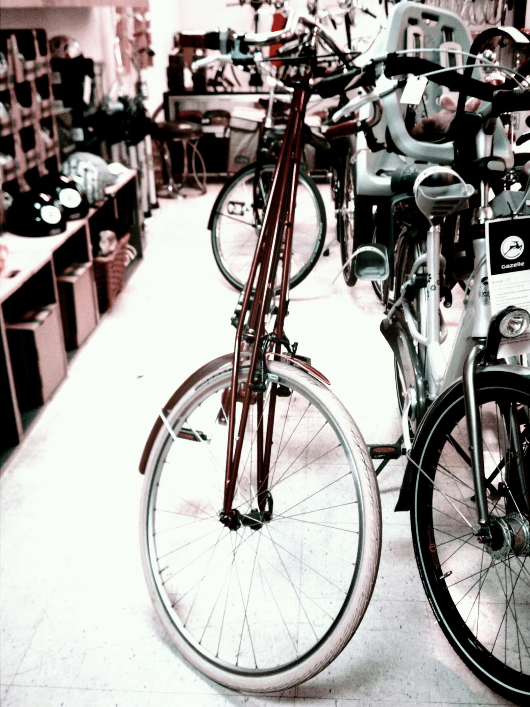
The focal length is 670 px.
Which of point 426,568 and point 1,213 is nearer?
point 426,568

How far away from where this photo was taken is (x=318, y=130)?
4.14 metres

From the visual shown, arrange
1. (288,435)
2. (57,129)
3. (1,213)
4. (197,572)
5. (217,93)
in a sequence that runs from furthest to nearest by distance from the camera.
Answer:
(217,93), (57,129), (1,213), (288,435), (197,572)

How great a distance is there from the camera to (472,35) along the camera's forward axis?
16.1 feet

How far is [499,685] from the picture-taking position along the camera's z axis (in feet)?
4.39

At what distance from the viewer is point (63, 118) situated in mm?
3459

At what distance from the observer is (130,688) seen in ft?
4.71

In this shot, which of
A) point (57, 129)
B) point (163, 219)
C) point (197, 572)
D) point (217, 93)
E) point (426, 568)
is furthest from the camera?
point (217, 93)

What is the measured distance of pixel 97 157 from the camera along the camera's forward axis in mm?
3354

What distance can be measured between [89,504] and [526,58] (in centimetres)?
218

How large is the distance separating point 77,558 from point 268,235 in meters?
1.02

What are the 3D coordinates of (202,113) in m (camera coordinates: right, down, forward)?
(-0.55, -2.10, 5.83)

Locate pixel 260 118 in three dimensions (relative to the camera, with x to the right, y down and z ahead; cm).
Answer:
(-3, -130, 369)

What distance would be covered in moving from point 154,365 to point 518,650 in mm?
1859

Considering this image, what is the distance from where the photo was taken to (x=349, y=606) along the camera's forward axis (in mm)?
1274

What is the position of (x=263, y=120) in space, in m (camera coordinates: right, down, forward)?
(-0.01, -1.28, 3.65)

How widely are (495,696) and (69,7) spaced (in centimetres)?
379

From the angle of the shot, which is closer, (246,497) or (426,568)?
(426,568)

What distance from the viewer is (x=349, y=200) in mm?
3662

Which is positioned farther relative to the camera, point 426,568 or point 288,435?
point 288,435

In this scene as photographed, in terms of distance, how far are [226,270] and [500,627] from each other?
246 cm

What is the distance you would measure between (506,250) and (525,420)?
0.45 metres

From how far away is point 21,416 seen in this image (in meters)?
2.46
